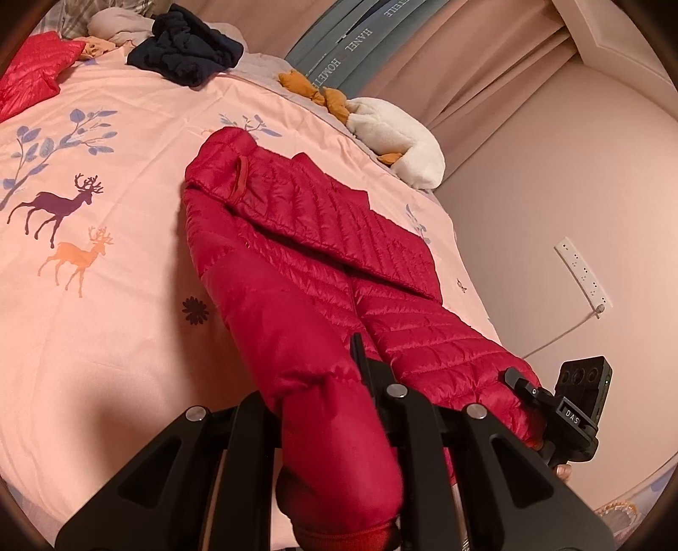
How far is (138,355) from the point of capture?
4.93 inches

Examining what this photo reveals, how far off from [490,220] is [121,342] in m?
1.607

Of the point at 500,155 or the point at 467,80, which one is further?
the point at 500,155

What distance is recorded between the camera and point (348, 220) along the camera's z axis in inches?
12.16

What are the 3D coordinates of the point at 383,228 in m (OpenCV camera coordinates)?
(0.067, -0.065, 0.362)

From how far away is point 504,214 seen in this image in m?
1.221

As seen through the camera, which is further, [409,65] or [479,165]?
[479,165]

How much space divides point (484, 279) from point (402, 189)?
0.781m

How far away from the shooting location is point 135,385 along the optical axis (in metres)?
0.113

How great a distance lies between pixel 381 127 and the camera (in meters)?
0.800

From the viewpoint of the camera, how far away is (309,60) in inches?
39.27

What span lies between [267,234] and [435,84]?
5.008ft

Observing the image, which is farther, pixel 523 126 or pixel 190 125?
pixel 523 126

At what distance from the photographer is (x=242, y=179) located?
0.237m

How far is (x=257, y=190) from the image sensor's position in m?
0.243

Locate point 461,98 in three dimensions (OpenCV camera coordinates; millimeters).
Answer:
(756, -1063, 1170)

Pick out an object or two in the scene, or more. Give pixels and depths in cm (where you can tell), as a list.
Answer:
- pink bedspread [106, 204]
- red jacket [304, 263]: 25.7 cm

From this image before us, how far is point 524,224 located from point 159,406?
5.048 feet
